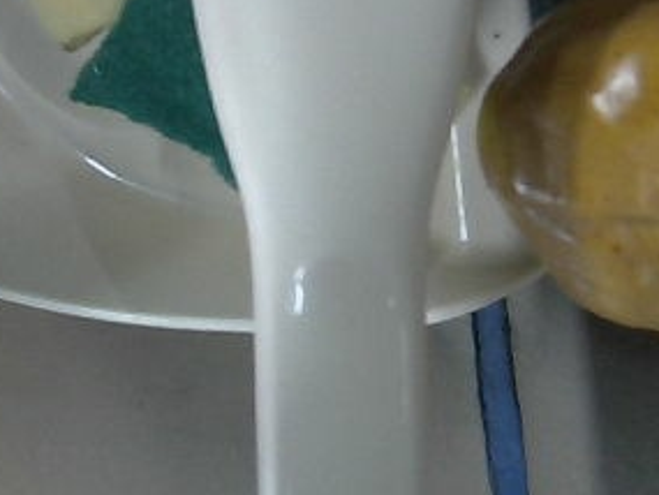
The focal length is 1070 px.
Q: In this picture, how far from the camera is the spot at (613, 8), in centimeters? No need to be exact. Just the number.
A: 16
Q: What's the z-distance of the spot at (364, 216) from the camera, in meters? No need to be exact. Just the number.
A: 0.14
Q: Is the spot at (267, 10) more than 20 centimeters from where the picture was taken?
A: no
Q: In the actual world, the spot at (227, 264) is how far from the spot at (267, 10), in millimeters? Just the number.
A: 96
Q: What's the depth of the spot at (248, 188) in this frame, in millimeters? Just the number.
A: 141
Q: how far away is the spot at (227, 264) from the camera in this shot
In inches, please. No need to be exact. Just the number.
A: 9
